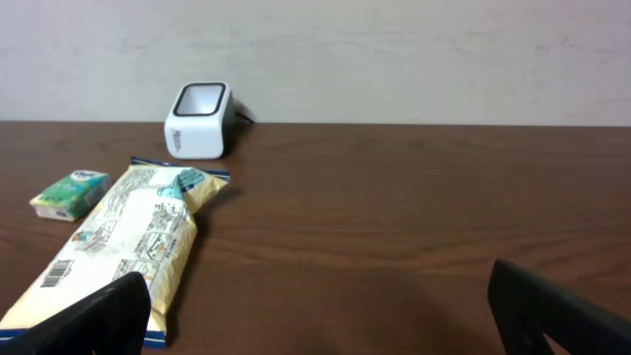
### distance from camera to point (579, 233)? I need it in centimetres.
35

### How much more distant than point (155, 247) is point (48, 157)? I need it in centimetres.
24

### How much farther from the viewer is point (94, 175) than point (434, 234)? I need it in centimetres.
7

### Looking at this photo, what's the depth of point (146, 140)? I need it in centimetres.
57

